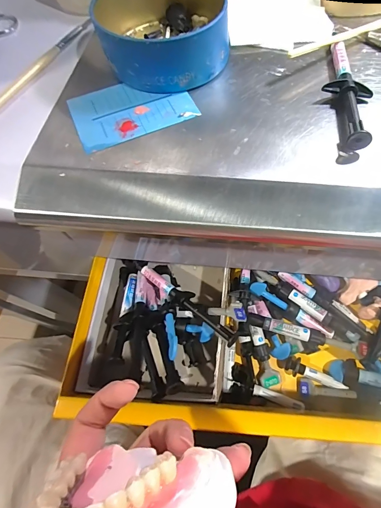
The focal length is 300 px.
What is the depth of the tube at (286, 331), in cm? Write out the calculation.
Edge pixels: (247, 317), (325, 341)
Physical size ≈ 8.1 cm
Size in the image = √((325 - 247)² + (341 - 317)²) = 82 px
Distance = focal length · physical size / size in the image = 300 · 8.1 / 82 = 29.6 cm
